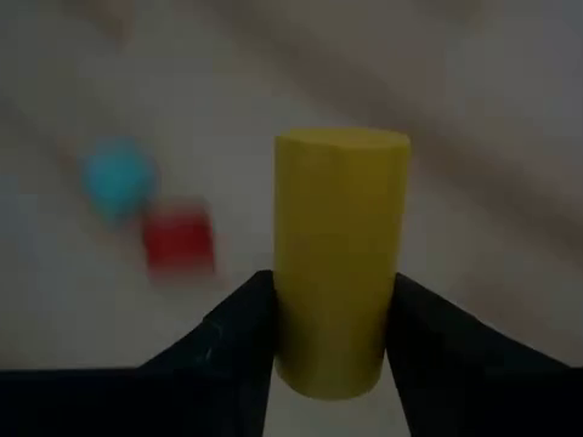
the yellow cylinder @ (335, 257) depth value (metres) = 0.079
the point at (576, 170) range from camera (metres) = 0.212
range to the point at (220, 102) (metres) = 0.231
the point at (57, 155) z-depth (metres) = 0.239
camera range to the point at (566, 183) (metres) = 0.212
